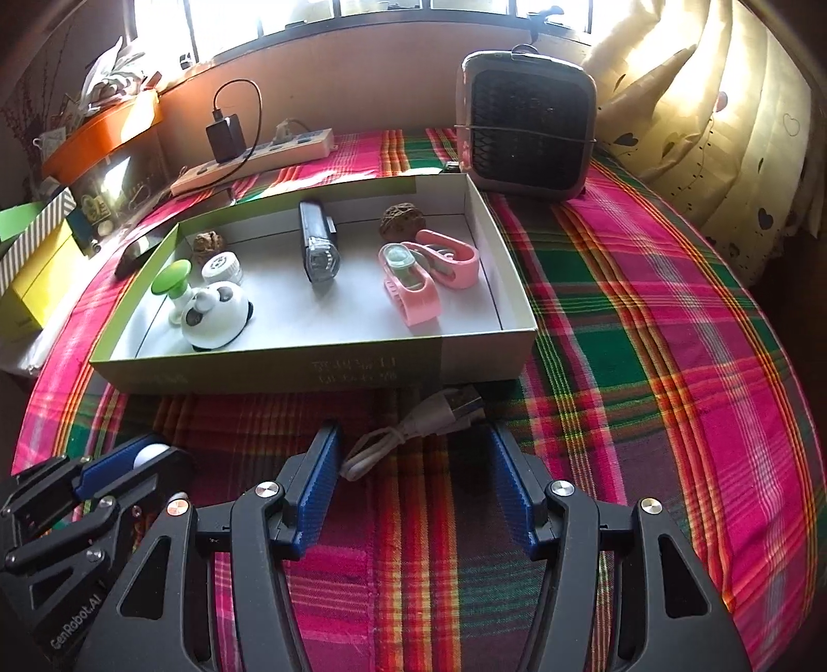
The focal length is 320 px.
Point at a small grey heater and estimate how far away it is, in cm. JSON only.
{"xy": [526, 108], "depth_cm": 18.2}
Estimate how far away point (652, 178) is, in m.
0.361
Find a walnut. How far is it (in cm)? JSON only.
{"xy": [403, 220], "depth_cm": 18.7}
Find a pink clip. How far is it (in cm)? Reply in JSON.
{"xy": [412, 290], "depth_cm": 15.4}
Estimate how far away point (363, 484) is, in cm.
11.7
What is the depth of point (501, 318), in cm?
15.7
